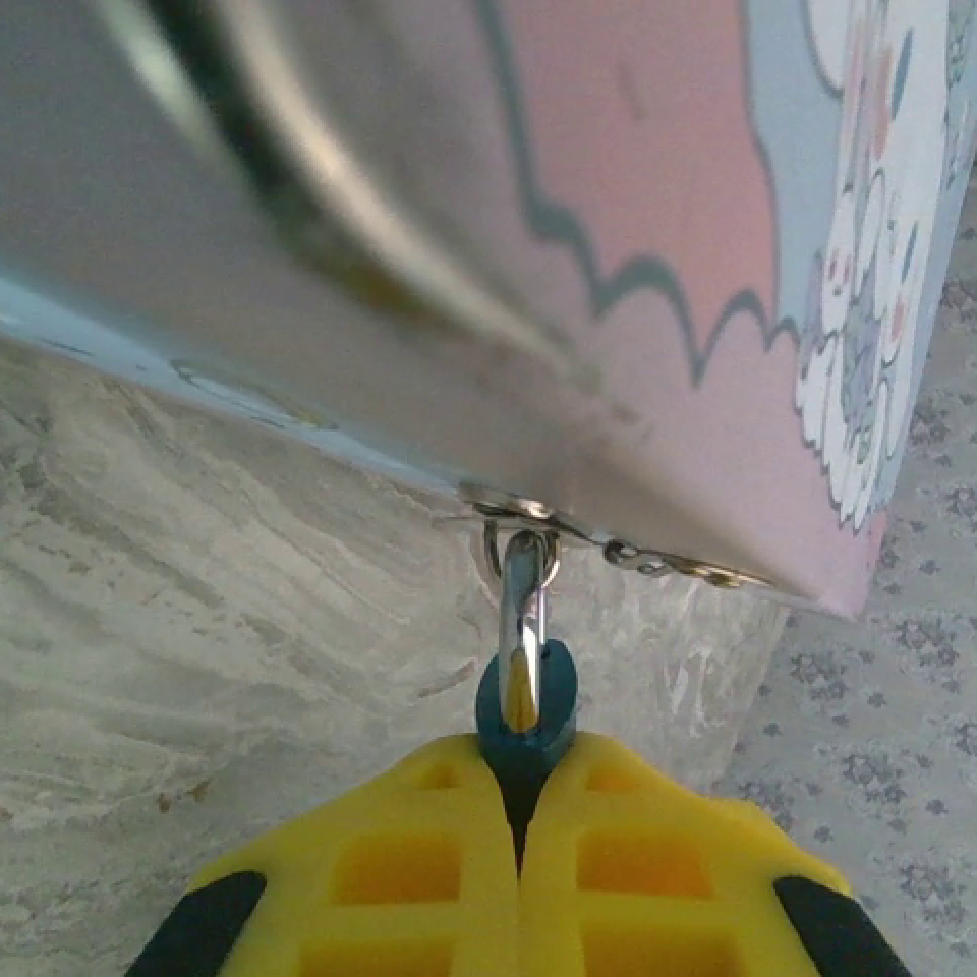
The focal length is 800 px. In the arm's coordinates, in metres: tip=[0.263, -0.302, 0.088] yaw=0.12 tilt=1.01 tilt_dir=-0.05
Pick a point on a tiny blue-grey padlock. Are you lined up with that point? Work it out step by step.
Tiny blue-grey padlock: at (495, 717)
Spot straight below the gripper: (125, 572)
Gap right in the picture: about -0.003 m
Gap up in the picture: about 0.015 m (measured parallel to the ground, though from here the point appears below the landing spot)
Picture right, in the arm's axes = (cos(yaw), sin(yaw)) = (cos(0.12), sin(0.12)) = (0.993, 0.120)
Picture up, in the arm's axes = (-sin(yaw), cos(yaw)) = (-0.120, 0.993)
Move = gap right * picture right + gap up * picture up = -0.003 * (0.993, 0.120) + 0.015 * (-0.120, 0.993) = (-0.005, 0.015) m
New position = tip + move = (0.263, -0.302) + (-0.005, 0.015) = (0.258, -0.287) m
Length of the move = sqrt((-0.005)^2 + 0.015^2) = 0.016 m
Lined up (within 0.02 m)? 0.016 < 0.02, so yes
